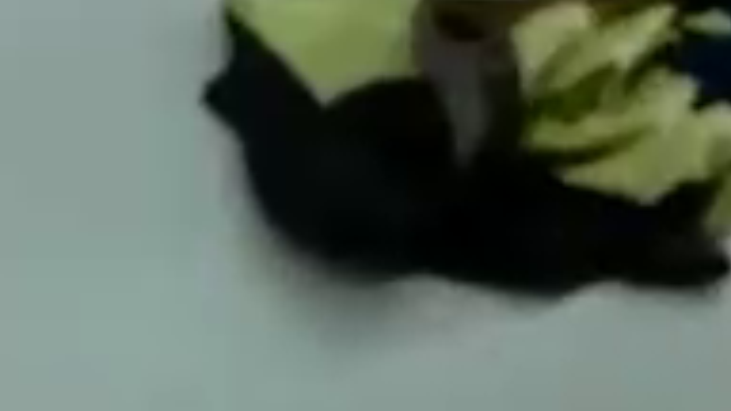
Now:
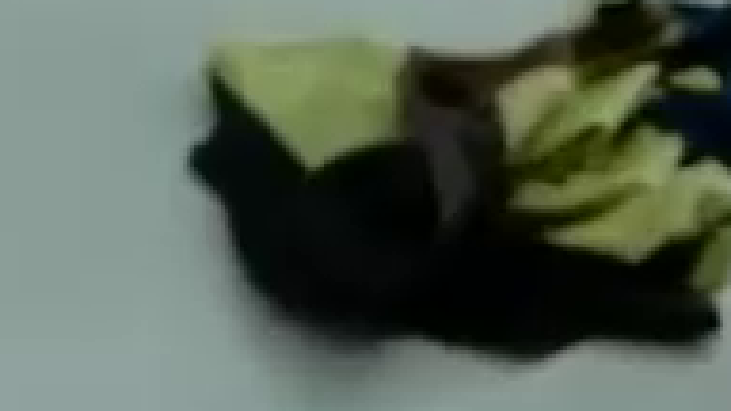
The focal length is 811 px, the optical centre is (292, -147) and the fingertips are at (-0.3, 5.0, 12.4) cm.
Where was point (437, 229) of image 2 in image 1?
[451, 165]
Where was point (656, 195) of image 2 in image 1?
[669, 137]
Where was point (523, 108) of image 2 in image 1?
[538, 45]
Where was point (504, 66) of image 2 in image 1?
[519, 4]
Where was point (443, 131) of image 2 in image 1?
[458, 67]
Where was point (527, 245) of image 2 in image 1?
[540, 183]
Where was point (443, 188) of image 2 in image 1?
[457, 124]
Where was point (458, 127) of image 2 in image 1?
[474, 63]
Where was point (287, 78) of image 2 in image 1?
[302, 13]
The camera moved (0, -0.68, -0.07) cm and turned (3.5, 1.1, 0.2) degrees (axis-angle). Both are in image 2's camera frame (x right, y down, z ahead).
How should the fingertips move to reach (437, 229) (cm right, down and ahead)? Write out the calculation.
Match in image 1: (451, 165)
Lens distortion: too large to triangulate
Depth ~ 22.5 cm
Right of the camera ~ 4.4 cm
Down from the camera ~ 11.5 cm
Offset = (right, down, depth) - fingertips = (4.4, 11.5, 22.5) - (-0.3, 5.0, 12.4) = (4.7, 6.5, 10.1) cm
Would closing now pinch that exact spot? no
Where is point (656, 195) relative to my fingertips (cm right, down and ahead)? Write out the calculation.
Match in image 1: (669, 137)
Lens distortion: too large to triangulate
Depth ~ 26.6 cm
Right of the camera ~ 13.8 cm
Down from the camera ~ 13.0 cm
Offset = (right, down, depth) - fingertips = (13.8, 13.0, 26.6) - (-0.3, 5.0, 12.4) = (14.1, 8.0, 14.2) cm
Would closing now pinch that exact spot? no
